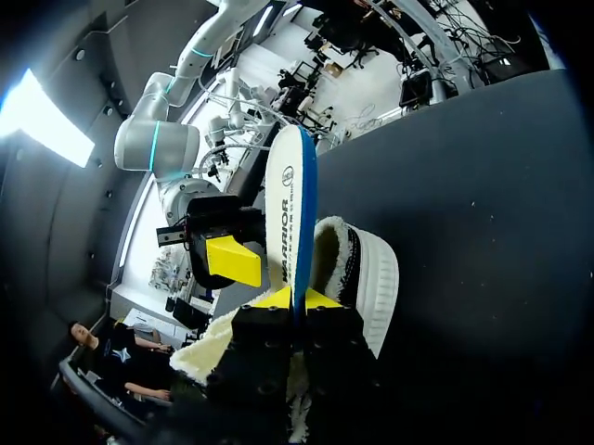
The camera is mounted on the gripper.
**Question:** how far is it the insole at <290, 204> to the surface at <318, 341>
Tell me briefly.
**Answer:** Around 7 centimeters.

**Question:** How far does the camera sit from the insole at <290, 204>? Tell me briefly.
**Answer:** 11 centimeters or so.

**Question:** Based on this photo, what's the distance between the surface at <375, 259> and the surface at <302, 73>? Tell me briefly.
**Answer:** Somewhere around 594 centimeters.

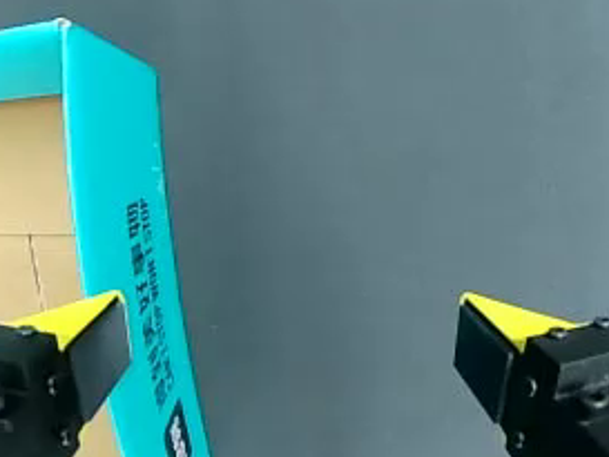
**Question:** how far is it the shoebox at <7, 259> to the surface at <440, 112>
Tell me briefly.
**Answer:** Around 35 centimeters.

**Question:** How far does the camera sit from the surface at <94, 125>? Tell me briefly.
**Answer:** 19 centimeters or so.

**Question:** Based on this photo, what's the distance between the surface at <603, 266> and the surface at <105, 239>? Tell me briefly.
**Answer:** Somewhere around 37 centimeters.

